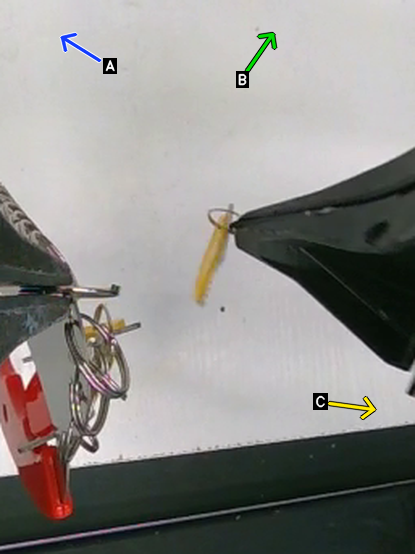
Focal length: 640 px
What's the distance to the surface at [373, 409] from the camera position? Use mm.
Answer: That's 403 millimeters.
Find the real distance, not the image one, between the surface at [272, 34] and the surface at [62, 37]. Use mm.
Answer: My estimate is 140 millimeters.
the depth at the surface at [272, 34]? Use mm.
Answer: Somewhere near 422 millimeters.
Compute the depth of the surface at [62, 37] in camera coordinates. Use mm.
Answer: Depth: 360 millimeters.
